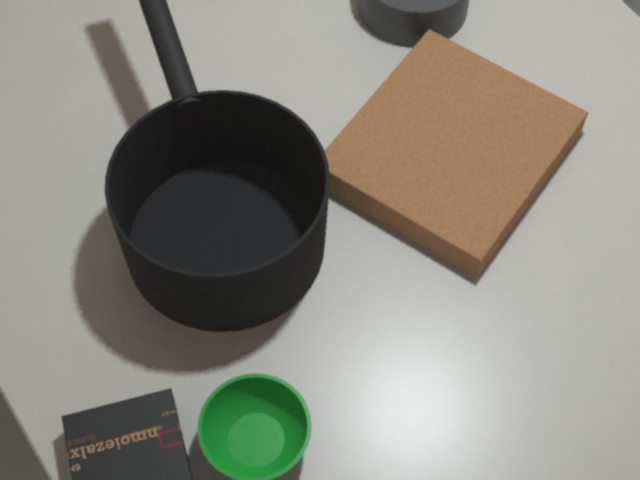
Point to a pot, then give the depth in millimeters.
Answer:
(217, 199), 907 millimeters

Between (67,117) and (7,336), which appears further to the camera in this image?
(67,117)

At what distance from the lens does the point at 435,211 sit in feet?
2.869

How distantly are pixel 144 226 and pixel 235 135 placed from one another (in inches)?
4.23

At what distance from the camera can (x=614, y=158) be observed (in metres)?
0.938

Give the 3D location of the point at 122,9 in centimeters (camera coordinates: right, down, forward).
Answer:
(-18.8, -22.0, 102.2)

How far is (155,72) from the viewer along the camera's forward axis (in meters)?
0.982

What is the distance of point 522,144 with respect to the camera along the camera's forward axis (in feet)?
2.985

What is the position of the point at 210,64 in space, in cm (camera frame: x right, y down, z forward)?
(-10.1, -16.2, 98.8)

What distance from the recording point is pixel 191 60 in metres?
0.990

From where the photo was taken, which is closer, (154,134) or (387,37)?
(154,134)

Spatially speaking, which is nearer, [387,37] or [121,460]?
[121,460]

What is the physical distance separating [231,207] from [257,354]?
136 mm

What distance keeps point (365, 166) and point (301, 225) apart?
7.3cm

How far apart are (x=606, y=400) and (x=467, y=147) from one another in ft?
0.783

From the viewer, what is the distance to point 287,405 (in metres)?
0.800

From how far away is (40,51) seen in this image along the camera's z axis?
3.261 ft

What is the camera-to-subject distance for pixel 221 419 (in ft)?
2.622

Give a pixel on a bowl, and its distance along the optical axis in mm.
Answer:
(254, 427), 803 mm
